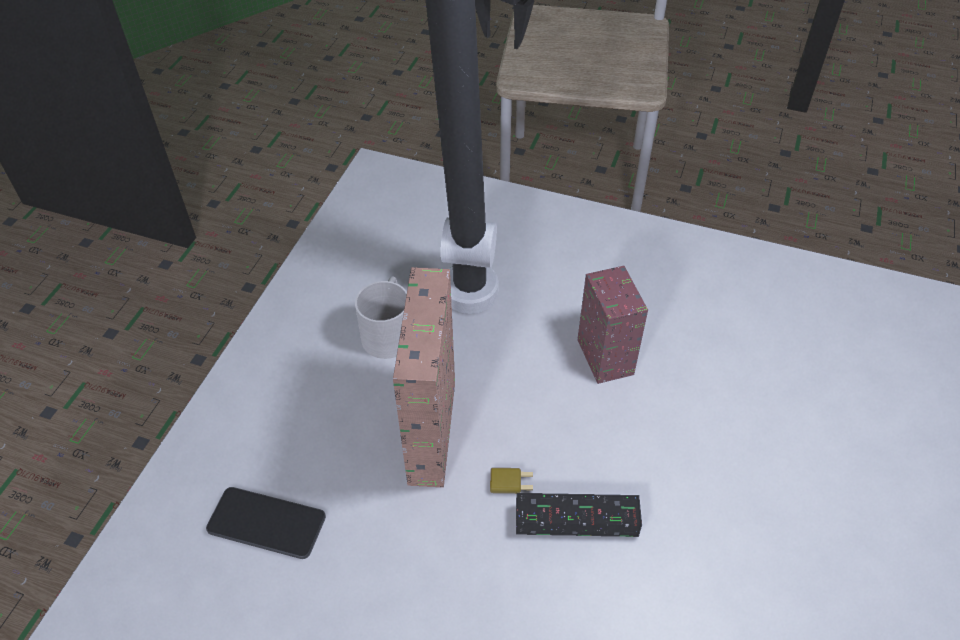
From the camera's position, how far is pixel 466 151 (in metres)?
1.215

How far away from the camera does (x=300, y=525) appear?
1260mm

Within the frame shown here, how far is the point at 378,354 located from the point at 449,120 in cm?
44.7

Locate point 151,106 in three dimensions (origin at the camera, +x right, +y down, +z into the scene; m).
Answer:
(-1.107, -0.720, 2.997)

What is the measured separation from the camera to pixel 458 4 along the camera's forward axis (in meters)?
1.000

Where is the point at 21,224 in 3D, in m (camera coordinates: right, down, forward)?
(-1.359, -0.283, 2.636)

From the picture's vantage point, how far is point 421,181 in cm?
173.6

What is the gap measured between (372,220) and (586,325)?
49.1 cm

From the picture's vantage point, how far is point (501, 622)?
1178mm

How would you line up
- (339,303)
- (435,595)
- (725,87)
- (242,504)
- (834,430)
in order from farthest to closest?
1. (725,87)
2. (339,303)
3. (834,430)
4. (242,504)
5. (435,595)

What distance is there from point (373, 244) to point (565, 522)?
0.657 meters

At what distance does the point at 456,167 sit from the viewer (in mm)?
1243

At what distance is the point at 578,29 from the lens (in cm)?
245.8

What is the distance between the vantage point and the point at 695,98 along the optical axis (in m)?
3.008

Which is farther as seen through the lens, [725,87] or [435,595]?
[725,87]

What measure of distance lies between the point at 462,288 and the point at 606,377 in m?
0.285

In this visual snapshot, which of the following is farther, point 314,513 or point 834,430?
point 834,430
